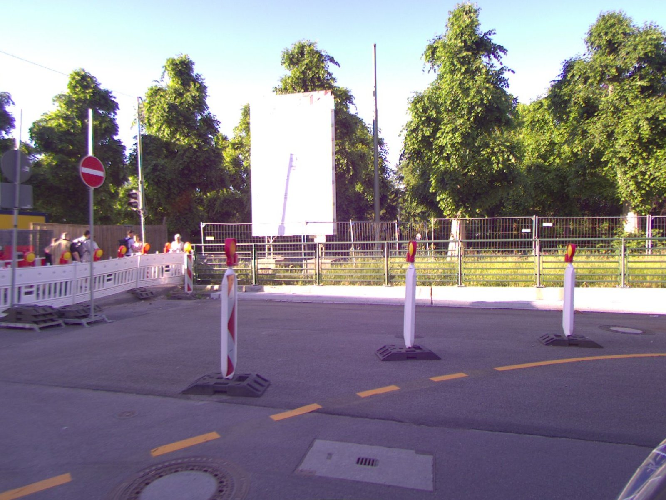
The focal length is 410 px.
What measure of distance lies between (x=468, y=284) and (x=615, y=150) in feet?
32.6

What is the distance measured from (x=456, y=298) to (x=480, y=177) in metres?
8.93

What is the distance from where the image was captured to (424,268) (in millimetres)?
12399

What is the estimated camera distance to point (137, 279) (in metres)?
11.8

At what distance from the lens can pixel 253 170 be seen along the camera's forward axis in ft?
48.9

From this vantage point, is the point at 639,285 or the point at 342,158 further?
the point at 342,158

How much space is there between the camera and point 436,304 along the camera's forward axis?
1020 cm

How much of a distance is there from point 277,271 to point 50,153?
58.1 ft

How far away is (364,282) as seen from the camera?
479 inches

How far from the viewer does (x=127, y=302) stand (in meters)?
10.9

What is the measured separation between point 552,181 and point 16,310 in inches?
967

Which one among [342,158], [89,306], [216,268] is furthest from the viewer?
[342,158]

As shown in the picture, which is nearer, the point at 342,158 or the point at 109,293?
the point at 109,293

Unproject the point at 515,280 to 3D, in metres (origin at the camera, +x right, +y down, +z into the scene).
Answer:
(4.99, 0.79, 11.28)

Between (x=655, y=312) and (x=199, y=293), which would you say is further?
(x=199, y=293)

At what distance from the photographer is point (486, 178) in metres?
17.4

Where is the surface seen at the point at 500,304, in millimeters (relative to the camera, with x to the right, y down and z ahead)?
(4185, 1313, 10290)

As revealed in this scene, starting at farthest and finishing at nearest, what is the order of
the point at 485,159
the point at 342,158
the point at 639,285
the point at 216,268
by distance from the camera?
the point at 342,158 → the point at 485,159 → the point at 216,268 → the point at 639,285

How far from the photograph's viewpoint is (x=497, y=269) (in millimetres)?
12202

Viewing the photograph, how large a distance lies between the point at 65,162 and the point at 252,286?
15344 millimetres

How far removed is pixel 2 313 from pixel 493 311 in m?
10.1

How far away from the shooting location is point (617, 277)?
10.4 meters

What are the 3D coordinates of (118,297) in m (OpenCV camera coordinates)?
(-5.66, 1.19, 10.91)
